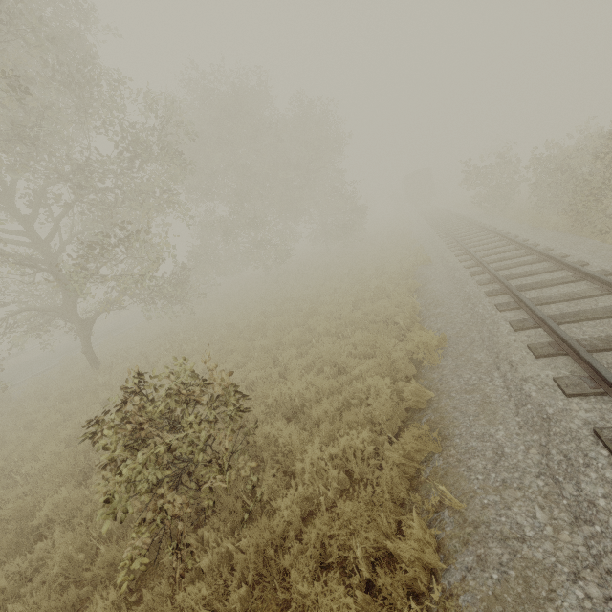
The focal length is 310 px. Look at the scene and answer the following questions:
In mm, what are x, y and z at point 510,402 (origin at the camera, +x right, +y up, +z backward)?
(2950, -1389, -4422)

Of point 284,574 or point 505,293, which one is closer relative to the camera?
point 284,574

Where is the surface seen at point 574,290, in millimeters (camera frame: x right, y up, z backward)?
(5893, 347, -6723)

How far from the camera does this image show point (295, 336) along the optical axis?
9.82m

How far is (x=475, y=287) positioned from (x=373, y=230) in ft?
96.0

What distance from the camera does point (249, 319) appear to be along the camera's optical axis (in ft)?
44.9

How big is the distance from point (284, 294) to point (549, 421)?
14127mm

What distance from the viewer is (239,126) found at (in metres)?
19.3

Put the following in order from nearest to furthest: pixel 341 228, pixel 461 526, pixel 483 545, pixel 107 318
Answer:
pixel 483 545 < pixel 461 526 < pixel 341 228 < pixel 107 318

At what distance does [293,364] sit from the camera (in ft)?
26.6

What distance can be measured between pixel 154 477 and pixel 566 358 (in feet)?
20.0

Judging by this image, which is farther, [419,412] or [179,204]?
[179,204]

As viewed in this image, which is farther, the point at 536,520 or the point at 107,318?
the point at 107,318

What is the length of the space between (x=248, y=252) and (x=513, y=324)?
19062 millimetres

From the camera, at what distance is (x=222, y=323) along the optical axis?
49.5ft

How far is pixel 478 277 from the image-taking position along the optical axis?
930cm

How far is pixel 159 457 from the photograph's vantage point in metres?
3.98

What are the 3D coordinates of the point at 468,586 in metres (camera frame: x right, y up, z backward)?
(1.42, -2.46, -2.68)

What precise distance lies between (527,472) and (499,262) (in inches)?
333

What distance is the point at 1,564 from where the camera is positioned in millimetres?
4957

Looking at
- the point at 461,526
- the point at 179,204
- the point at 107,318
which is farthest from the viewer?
the point at 107,318

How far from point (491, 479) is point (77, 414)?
1067cm
